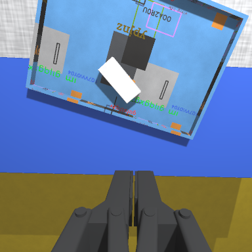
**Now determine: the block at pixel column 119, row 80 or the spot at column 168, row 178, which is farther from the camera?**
the spot at column 168, row 178

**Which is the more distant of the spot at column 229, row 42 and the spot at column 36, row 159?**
the spot at column 36, row 159

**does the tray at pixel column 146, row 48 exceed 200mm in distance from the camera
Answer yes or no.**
yes

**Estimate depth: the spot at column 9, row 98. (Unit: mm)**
approximately 350mm

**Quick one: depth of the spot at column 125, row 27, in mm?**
approximately 300mm

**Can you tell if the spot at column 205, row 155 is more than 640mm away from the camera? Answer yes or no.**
no

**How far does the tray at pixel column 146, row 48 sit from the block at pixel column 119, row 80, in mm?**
approximately 70mm

